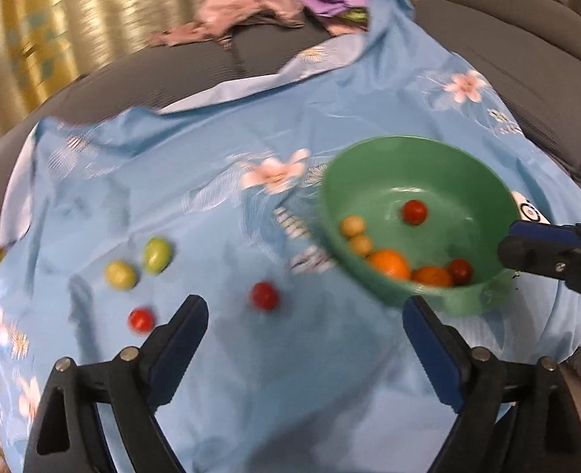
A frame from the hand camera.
**How much distance separates the camera from the blue floral cloth at pixel x=264, y=399, in inches? Round it.**
8

**Can you measure the surface at x=367, y=11 to the blue floral cloth at pixel x=264, y=399, in inches? Round it.**
32

**Checking: how far is the surface at x=116, y=178 from my camera right now, in inches? Round it.**
17

